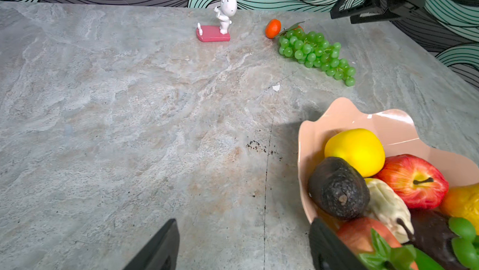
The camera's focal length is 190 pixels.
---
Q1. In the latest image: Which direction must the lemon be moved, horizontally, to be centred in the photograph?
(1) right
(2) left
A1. 2

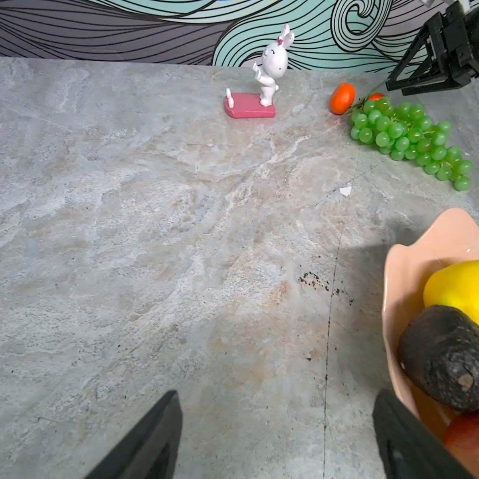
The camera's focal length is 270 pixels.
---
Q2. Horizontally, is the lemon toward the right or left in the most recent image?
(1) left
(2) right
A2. 2

